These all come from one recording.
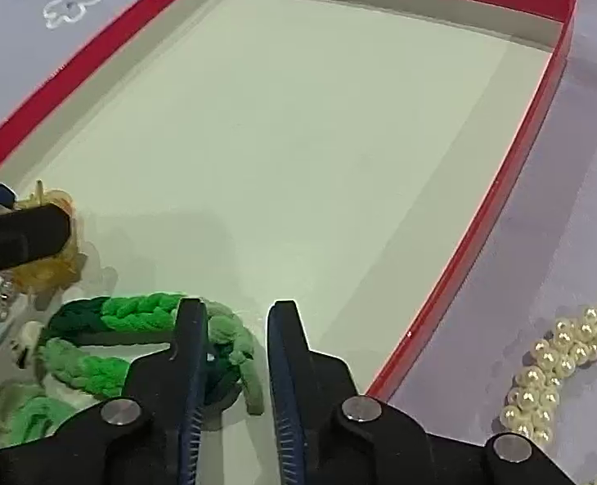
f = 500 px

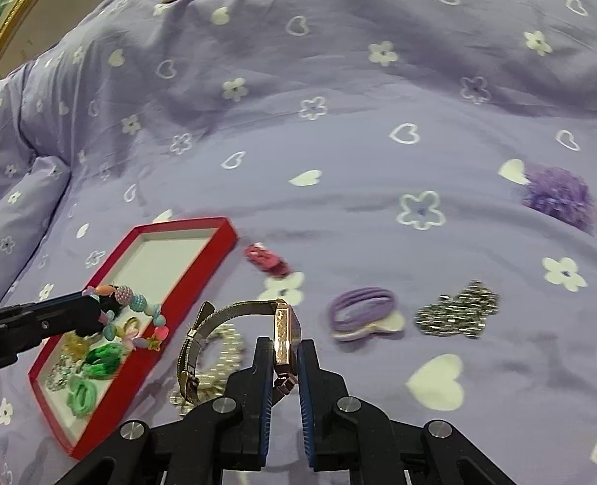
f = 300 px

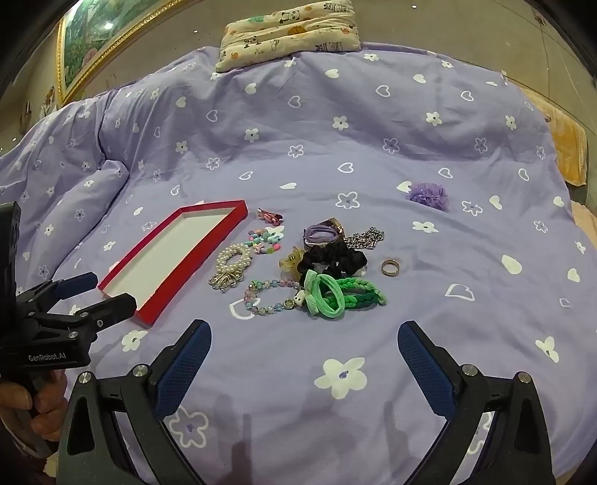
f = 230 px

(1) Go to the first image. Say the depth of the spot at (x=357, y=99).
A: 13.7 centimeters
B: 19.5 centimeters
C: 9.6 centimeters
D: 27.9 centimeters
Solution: B
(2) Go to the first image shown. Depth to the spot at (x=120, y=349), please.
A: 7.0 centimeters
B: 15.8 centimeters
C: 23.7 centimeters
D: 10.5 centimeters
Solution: B
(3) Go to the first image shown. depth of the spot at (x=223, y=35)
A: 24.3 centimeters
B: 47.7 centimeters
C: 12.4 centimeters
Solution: A
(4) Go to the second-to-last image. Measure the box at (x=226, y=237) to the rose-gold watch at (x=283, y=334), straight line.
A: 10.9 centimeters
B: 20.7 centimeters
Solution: B
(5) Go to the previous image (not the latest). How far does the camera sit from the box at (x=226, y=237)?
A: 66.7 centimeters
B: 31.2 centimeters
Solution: B
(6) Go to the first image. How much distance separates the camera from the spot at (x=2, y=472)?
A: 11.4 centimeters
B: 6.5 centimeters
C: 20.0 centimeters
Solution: B
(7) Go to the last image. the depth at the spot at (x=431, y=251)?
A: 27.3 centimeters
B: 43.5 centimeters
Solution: A
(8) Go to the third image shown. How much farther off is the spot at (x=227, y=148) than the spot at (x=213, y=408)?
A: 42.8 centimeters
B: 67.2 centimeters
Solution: A
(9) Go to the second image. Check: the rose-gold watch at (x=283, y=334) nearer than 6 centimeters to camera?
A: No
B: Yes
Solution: A
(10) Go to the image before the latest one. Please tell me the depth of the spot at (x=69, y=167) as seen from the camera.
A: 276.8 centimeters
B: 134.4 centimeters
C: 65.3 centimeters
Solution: C
